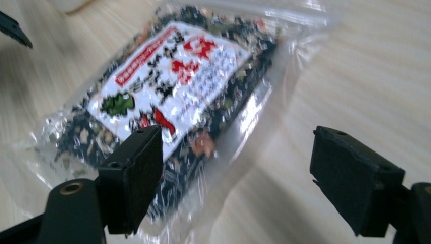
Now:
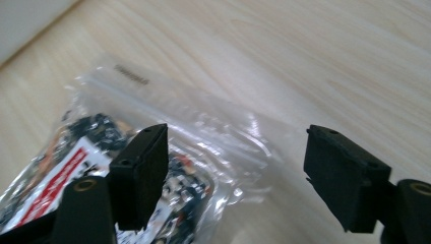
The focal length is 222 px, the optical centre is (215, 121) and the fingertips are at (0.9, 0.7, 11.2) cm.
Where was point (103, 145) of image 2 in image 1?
[190, 22]
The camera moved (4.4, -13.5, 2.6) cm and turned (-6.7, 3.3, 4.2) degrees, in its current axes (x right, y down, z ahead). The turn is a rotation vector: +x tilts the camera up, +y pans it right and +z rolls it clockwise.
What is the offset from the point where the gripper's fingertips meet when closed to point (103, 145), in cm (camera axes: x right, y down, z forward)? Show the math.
In image 1: (190, 22)
Lens distortion: small
With the camera's turn undone = (190, 22) rotated by (6.7, -3.3, -4.2) degrees = (166, -9)
Disparity in y = -9 - 145 = -154 px
Pixels from centre = -9 - 121 = -130 px
Depth = (focal length · move down - pixels from centre · move ahead) / disparity = (222 · (-13.5) - (-130) · 2.6) / (-154) = (-2997 - (-338)) / (-154) = -2659 / (-154) = 17.3 cm
Right of the camera = (x - centre x) · depth / focal length = (103 - 215) · 17.3 / 222 = -8.7 cm
Down from the camera = (y - centre y) · depth / focal length = (145 - 121) · 17.3 / 222 = 1.9 cm
Offset = (right, down, depth) - fingertips = (-8.7, 1.9, 17.3) - (0.9, 0.7, 11.2) = (-9.6, 1.2, 6.1) cm
If I closed now, would that point be between the fingertips? no
